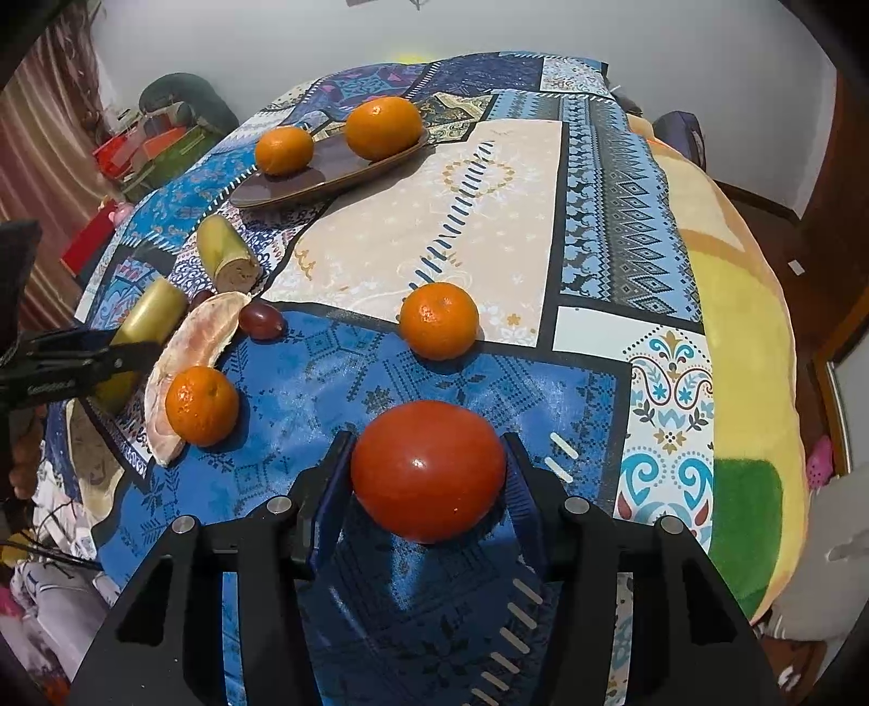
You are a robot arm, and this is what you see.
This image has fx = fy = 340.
the depth move for the patterned cloth seen at (489, 207) to reach the orange seen at (440, 321), relative to the camera, is closer
Judged by distance to the camera, the patterned cloth seen at (489, 207) versus the red tomato seen at (429, 470) is farther.
Shifting the peeled pomelo segment seen at (199, 337) onto where the red tomato seen at (429, 470) is means going, along the camera's axes, 12.9 centimeters right, 4.2 centimeters down and 7.2 centimeters back.
The side of the image the orange seen at (440, 321) must move toward to reach the peeled pomelo segment seen at (199, 337) is the left.
